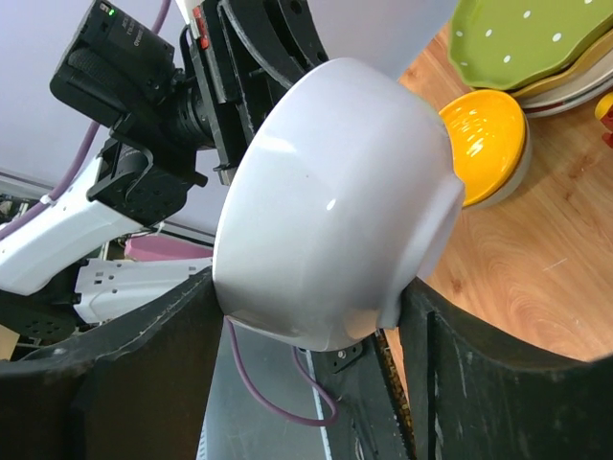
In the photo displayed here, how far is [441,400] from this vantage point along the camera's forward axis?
0.09 metres

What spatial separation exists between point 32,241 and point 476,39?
485 mm

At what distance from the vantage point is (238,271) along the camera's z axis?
0.409 ft

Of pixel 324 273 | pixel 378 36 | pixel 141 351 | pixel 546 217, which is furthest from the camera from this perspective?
pixel 378 36

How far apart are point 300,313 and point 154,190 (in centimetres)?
24.1

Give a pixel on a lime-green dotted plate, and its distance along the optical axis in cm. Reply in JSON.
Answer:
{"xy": [537, 37], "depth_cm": 36.5}

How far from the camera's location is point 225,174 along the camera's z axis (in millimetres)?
233

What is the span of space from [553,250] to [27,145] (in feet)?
2.48

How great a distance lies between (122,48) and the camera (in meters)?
0.26

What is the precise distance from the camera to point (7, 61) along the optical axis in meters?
0.58

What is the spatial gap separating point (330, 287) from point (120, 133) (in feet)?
0.76

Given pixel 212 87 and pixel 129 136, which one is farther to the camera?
pixel 129 136

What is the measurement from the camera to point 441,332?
89 mm

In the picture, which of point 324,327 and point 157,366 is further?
point 324,327

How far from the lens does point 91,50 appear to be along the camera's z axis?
0.826 feet

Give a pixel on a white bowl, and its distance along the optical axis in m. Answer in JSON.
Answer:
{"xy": [336, 212], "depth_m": 0.113}

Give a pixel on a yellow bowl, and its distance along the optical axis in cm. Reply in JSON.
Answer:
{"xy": [485, 139], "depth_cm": 39.1}

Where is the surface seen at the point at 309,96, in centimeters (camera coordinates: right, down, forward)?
(0.1, -3.9, 12.0)

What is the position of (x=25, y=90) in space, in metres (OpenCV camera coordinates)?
(-0.407, -0.202, 0.610)

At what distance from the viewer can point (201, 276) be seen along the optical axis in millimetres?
134
